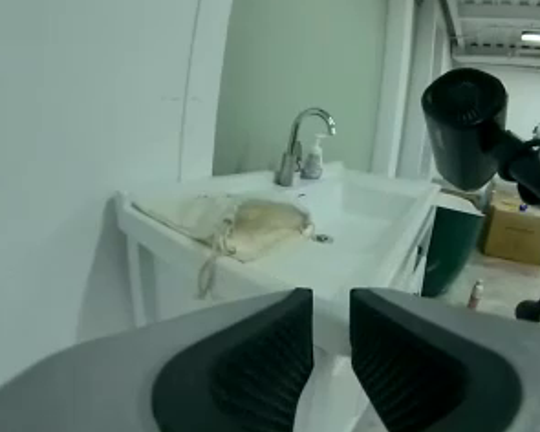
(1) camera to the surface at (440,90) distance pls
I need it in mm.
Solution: Roughly 178mm.
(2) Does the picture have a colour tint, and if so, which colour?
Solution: Yes, the picture has a greenish tint.
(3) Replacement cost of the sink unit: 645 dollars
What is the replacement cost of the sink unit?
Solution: The replacement cost of the sink unit is 645 dollars.
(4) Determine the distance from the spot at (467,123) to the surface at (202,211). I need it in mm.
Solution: Roughly 401mm.
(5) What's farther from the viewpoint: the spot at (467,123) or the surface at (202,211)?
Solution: The surface at (202,211).
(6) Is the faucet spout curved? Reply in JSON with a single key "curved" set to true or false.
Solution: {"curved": true}
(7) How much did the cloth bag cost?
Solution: I can't tell from the photo how much the cloth bag cost.
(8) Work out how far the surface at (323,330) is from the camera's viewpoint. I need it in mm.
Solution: Roughly 299mm.
